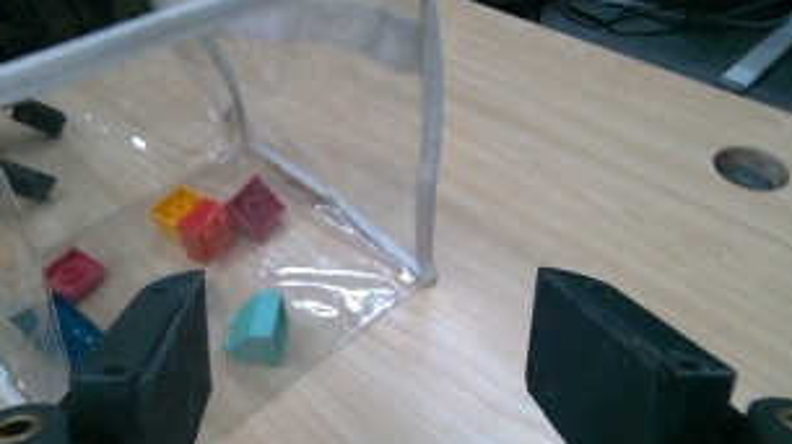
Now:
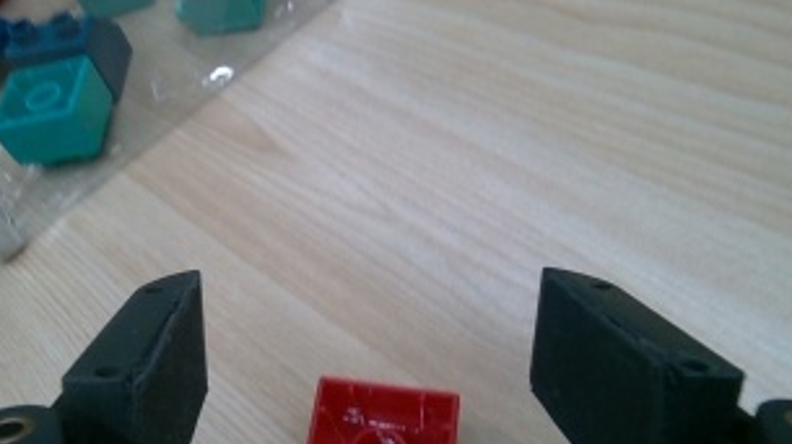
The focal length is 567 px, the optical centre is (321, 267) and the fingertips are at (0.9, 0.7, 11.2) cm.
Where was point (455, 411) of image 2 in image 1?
out of view
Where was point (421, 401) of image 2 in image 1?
out of view
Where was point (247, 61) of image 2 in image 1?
[269, 394]
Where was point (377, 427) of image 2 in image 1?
out of view
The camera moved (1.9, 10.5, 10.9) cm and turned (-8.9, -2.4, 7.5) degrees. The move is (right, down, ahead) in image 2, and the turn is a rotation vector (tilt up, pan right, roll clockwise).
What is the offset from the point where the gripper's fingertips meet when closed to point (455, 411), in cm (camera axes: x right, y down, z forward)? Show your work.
Same point in image 1: out of view, so can't triangulate
Depth by eye ≈ 12.3 cm
Right of the camera = (x - centre x) · depth / focal length = (455 - 321) · 12.3 / 567 = 2.9 cm
Down from the camera = (y - centre y) · depth / focal length = (411 - 267) · 12.3 / 567 = 3.1 cm
From the fingertips = (right, down, depth) - fingertips = (2.9, 3.1, 12.3) - (0.9, 0.7, 11.2) = (2.0, 2.4, 1.1) cm
Would closing now pinch that exact spot? no
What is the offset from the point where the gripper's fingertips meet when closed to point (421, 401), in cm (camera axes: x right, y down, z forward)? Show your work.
Same point in image 1: out of view, so can't triangulate
Depth by eye ≈ 12.5 cm
Right of the camera = (x - centre x) · depth / focal length = (421 - 321) · 12.5 / 567 = 2.2 cm
Down from the camera = (y - centre y) · depth / focal length = (401 - 267) · 12.5 / 567 = 3.0 cm
From the fingertips = (right, down, depth) - fingertips = (2.2, 3.0, 12.5) - (0.9, 0.7, 11.2) = (1.3, 2.3, 1.3) cm
Would closing now pinch that exact spot? no
